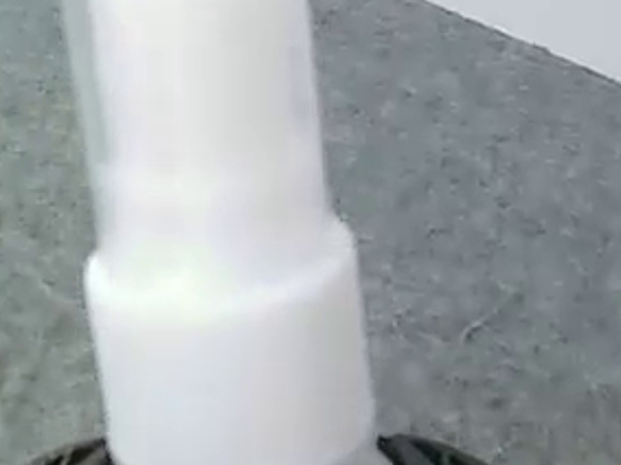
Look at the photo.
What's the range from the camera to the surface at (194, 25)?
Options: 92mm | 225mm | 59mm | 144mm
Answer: 92mm
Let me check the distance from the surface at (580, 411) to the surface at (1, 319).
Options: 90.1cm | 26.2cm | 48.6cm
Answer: 26.2cm
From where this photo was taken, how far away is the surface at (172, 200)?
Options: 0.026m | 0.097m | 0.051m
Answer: 0.097m
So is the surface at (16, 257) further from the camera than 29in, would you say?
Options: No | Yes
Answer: No
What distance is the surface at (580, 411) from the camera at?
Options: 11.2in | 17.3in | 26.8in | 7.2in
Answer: 17.3in
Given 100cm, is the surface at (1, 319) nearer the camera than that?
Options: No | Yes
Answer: Yes
